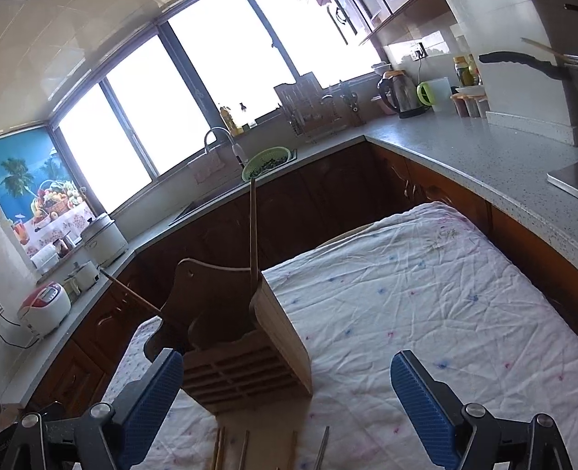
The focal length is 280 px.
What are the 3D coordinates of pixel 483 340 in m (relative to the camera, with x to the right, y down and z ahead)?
(0.208, 0.103, 0.231)

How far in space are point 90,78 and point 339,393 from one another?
2691 millimetres

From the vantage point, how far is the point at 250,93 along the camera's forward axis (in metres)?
1.847

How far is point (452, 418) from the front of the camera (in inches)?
2.25

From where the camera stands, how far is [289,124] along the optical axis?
1586 mm

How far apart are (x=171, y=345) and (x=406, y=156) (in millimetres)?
769

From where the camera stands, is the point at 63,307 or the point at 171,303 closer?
the point at 171,303

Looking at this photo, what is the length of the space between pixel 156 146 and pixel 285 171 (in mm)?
1308

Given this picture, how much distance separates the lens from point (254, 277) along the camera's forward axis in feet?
0.930

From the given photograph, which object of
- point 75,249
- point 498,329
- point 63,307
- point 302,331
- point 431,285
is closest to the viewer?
point 498,329

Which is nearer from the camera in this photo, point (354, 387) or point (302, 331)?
point (354, 387)

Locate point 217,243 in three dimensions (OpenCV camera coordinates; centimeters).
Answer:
(-38.6, 4.3, 149.7)

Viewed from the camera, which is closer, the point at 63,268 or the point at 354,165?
the point at 354,165

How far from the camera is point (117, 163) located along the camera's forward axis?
2.041 metres

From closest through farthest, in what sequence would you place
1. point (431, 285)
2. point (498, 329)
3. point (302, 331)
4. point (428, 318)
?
point (498, 329) < point (428, 318) < point (431, 285) < point (302, 331)

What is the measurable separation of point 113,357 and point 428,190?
1.450m

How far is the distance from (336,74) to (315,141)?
624 mm

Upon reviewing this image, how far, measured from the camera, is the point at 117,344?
111.7cm

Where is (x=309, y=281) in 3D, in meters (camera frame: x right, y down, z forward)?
(0.035, 0.081, 0.487)

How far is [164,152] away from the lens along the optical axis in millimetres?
2035

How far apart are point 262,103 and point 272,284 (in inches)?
67.16

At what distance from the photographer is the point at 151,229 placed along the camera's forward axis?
189.8cm

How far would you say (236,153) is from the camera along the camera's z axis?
170.5cm
